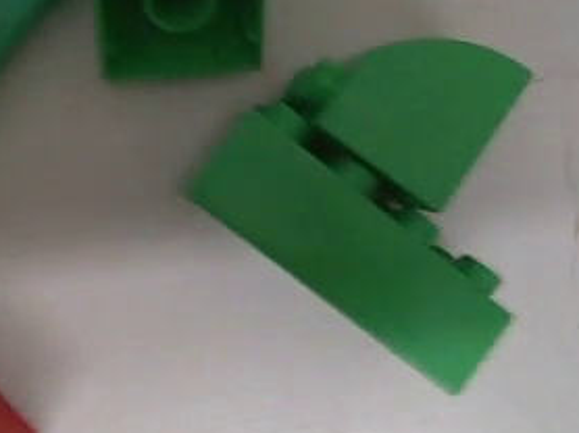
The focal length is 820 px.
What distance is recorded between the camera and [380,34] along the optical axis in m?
0.18

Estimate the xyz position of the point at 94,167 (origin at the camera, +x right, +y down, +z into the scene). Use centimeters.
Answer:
(-4.0, -1.0, 16.7)

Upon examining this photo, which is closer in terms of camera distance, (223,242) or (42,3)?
(42,3)

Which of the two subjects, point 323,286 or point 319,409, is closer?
point 323,286

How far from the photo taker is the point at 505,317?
15.4 centimetres

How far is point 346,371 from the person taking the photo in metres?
0.18

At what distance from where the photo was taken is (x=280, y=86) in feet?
0.57

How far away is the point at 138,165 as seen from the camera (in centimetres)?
16.8

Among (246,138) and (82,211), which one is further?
(82,211)

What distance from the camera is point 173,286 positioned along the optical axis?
0.17m

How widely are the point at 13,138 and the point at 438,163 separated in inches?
3.30

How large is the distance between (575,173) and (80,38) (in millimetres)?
114

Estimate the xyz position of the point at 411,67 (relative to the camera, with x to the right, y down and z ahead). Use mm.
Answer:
(22, -27, 149)

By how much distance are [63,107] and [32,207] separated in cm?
2.1

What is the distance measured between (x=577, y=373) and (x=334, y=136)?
0.300 ft

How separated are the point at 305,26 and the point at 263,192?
4.7 centimetres

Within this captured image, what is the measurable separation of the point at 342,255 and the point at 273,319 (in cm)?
3.6

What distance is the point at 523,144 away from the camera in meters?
0.19

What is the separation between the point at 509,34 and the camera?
0.18 m

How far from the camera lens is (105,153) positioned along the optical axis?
0.17m

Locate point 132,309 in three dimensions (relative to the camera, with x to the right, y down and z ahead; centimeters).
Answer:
(-3.3, 1.9, 17.1)
